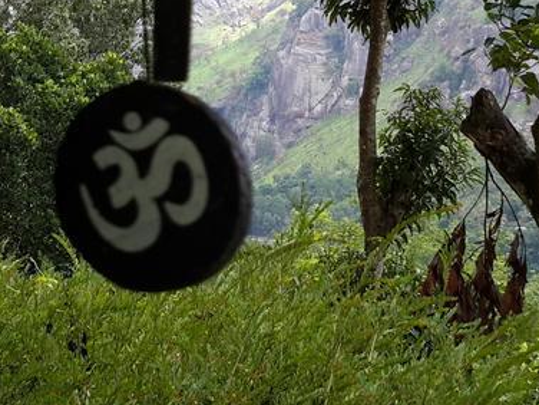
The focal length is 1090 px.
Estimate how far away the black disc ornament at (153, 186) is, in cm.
104.4
